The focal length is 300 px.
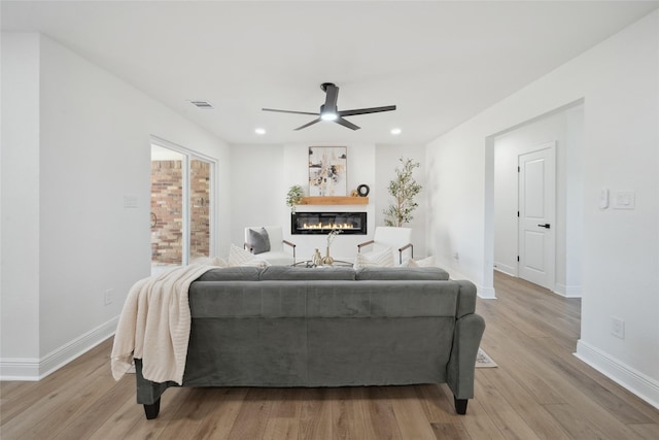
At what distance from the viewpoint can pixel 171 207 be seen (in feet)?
14.0

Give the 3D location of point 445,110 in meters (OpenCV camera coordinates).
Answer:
(1.56, -1.47, 4.05)

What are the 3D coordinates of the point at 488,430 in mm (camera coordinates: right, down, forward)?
(887, 1171, 1676)

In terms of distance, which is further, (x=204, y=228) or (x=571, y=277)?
(x=204, y=228)

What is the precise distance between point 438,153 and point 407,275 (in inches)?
177

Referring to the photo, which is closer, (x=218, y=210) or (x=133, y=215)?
(x=133, y=215)

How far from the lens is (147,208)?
3.49m

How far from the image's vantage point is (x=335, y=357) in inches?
72.2

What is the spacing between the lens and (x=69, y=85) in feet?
8.14

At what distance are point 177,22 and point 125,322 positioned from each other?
201 cm

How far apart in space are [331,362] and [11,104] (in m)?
2.94

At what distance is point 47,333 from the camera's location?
2.30 metres

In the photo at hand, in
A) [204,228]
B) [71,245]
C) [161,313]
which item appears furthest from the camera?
[204,228]

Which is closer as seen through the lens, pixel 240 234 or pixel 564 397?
pixel 564 397

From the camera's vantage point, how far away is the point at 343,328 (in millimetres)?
1806

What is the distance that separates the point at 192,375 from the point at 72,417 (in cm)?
73

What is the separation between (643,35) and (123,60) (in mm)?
4029

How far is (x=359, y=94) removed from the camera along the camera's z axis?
3.43 m

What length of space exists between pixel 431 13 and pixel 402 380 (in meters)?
2.38

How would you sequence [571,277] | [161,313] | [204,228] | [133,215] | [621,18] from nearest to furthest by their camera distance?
1. [161,313]
2. [621,18]
3. [133,215]
4. [571,277]
5. [204,228]

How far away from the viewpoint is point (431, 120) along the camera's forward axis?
177 inches

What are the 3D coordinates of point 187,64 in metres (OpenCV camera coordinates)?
(-1.30, -1.42, 2.75)

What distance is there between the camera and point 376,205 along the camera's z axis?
21.0 ft
